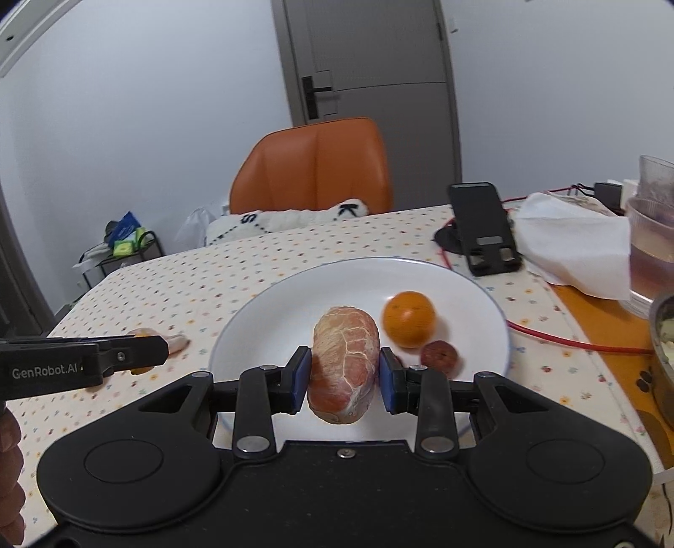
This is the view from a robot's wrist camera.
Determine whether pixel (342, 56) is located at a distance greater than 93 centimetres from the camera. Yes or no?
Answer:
Yes
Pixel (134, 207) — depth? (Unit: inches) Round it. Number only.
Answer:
65
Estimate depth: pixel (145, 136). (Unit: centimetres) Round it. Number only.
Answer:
145
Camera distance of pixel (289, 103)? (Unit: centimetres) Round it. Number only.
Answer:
145
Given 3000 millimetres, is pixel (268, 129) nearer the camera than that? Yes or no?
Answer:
Yes
